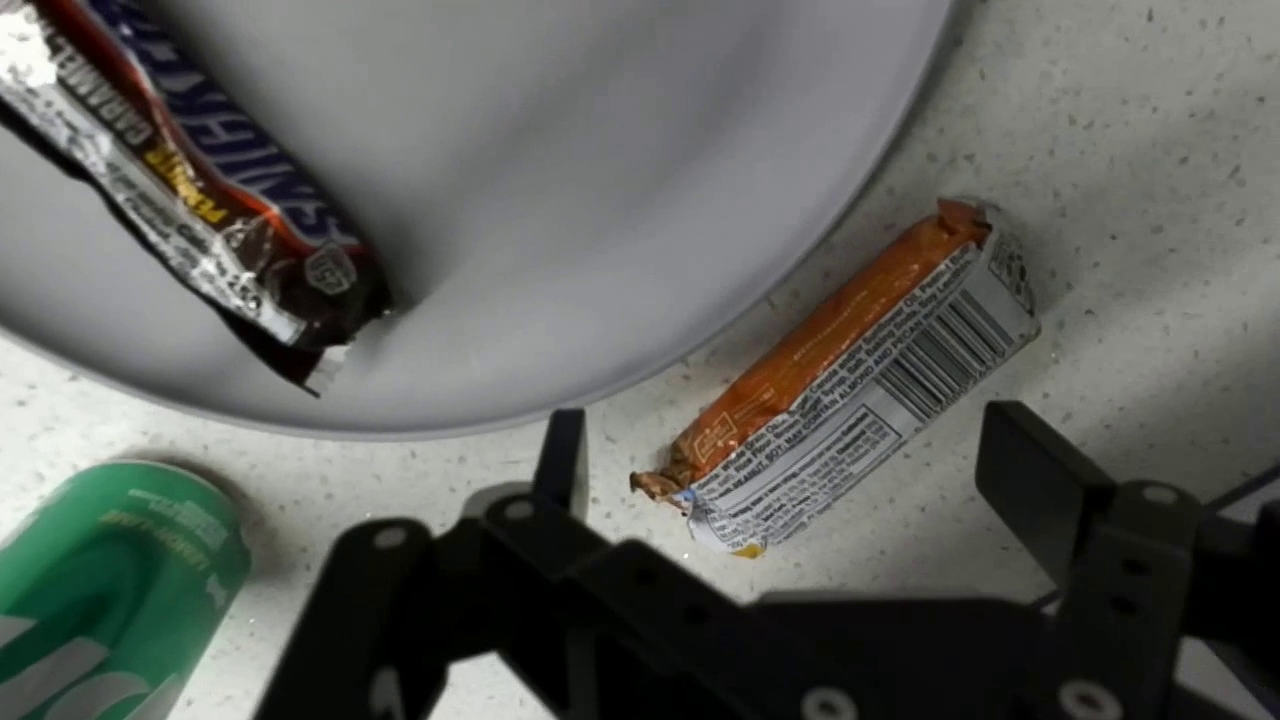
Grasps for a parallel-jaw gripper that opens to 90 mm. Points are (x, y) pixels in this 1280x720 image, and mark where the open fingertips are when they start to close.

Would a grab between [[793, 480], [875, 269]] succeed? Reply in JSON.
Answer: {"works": false, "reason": "too_narrow"}

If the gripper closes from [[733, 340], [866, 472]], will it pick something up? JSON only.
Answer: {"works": true}

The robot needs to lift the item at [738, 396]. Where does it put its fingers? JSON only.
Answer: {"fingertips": [[642, 387], [837, 521]]}

